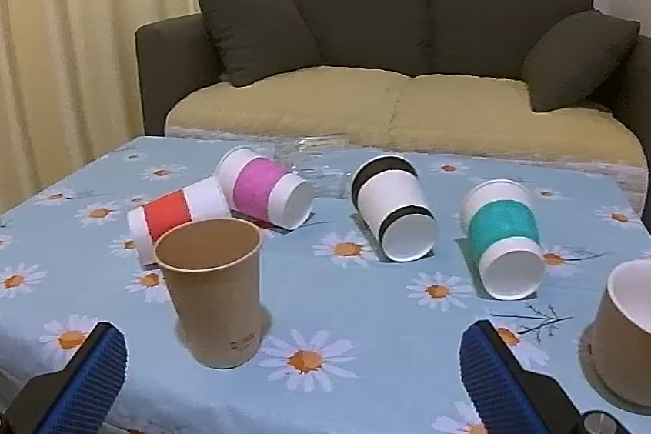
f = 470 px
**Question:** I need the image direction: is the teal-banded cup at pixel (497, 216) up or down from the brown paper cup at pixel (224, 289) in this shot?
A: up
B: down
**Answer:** A

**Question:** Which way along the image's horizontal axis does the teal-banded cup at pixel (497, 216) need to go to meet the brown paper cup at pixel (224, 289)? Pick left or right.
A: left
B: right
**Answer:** A

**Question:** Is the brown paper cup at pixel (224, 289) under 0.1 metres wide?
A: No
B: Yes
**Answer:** B

